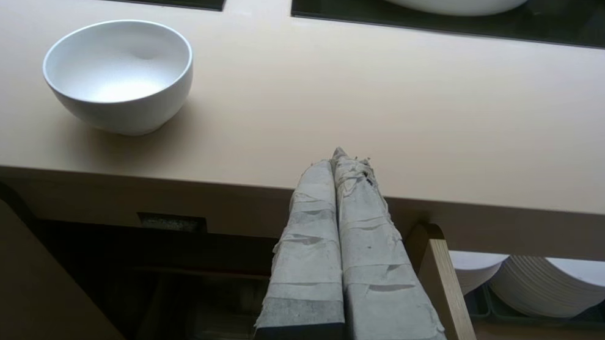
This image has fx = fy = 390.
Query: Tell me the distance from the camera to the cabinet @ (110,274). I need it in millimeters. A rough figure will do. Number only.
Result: 587
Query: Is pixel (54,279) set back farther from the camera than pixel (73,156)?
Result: Yes
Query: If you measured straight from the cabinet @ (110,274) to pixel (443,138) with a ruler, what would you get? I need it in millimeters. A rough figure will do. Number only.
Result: 509
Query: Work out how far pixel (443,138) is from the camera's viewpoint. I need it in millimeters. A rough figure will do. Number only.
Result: 385
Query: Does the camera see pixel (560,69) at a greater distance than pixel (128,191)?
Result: Yes
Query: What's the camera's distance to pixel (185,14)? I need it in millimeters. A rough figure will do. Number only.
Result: 488
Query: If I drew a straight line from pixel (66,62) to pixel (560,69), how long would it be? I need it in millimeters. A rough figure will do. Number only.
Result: 532
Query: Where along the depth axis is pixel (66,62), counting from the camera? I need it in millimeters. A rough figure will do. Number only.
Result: 336
